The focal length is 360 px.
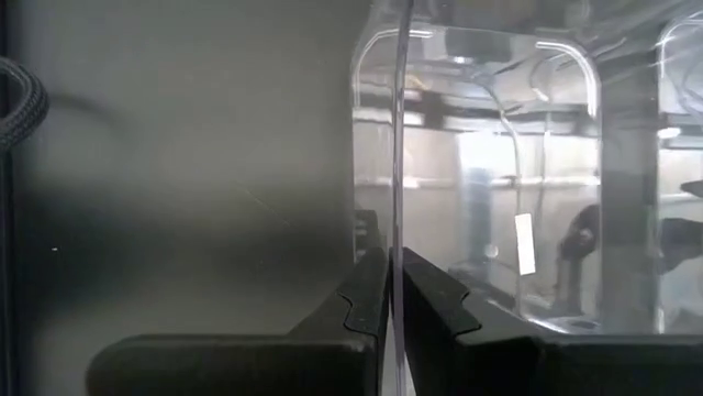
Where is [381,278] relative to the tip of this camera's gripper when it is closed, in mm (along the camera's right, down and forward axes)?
(-4, -2, -29)

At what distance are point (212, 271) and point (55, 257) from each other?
0.217 feet

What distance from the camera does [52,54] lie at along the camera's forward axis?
0.505ft

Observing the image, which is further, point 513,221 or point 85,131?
point 513,221

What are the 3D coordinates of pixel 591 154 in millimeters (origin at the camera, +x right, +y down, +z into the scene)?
(131, -26, 195)

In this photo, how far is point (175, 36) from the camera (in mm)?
162

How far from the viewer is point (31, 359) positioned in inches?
6.13

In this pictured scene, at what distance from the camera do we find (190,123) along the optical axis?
0.538ft

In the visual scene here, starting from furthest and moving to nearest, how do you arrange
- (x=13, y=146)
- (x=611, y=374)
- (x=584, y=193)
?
(x=584, y=193)
(x=13, y=146)
(x=611, y=374)

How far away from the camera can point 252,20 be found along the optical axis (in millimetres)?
167

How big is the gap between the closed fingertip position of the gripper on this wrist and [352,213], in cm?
6.8

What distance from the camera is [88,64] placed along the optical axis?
0.513 feet

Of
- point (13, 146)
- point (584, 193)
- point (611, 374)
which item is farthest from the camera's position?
point (584, 193)

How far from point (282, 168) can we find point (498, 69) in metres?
0.122

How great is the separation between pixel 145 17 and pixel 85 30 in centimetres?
2.6

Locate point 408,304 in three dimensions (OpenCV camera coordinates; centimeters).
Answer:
(1.2, 2.4, 8.2)

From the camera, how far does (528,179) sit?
0.187 metres

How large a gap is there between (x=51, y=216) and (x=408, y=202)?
0.161 meters

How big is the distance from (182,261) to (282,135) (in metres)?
0.075

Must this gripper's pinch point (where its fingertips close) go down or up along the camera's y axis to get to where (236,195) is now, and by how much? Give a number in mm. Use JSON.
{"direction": "up", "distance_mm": 22}

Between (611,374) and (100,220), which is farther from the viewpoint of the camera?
(100,220)

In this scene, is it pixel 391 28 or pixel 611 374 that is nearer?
pixel 611 374

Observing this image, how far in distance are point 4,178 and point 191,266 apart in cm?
8.3

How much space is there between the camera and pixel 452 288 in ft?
0.243

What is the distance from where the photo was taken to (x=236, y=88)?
0.167 m

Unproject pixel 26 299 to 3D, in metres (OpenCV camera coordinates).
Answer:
(-0.143, 0.043, 0.153)

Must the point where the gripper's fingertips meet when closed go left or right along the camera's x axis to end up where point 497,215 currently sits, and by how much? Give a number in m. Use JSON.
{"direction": "right", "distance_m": 0.063}
